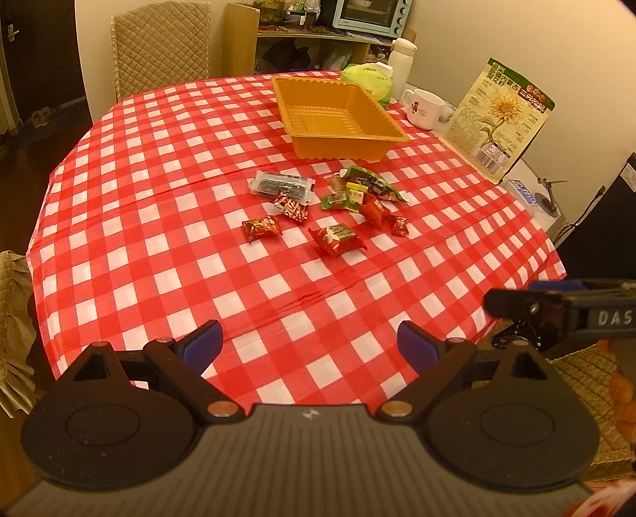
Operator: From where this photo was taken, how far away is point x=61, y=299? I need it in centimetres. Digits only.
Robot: 26.4
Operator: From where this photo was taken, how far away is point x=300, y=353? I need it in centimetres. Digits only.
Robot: 29.0
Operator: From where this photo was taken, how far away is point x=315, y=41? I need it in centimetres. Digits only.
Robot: 138.8
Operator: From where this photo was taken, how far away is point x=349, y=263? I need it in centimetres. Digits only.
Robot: 37.1
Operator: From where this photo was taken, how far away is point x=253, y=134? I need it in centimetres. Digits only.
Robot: 52.1
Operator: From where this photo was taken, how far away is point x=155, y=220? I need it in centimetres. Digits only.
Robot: 35.8
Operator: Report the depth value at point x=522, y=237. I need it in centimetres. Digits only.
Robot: 48.3
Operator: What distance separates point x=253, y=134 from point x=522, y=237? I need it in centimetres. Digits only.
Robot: 56.9
